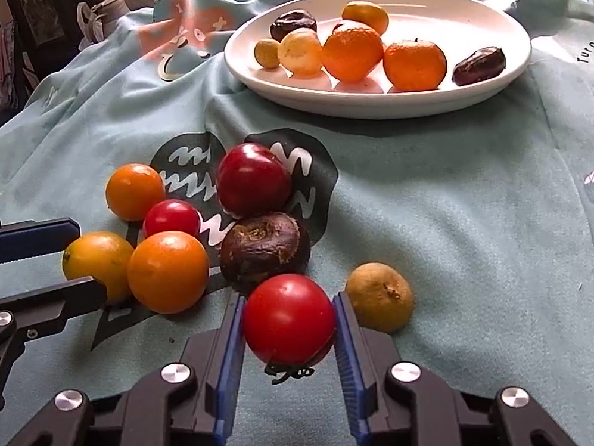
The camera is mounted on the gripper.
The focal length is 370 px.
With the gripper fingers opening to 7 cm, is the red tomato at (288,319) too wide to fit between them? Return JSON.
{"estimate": false}
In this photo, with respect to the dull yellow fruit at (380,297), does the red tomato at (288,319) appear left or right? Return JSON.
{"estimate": "left"}
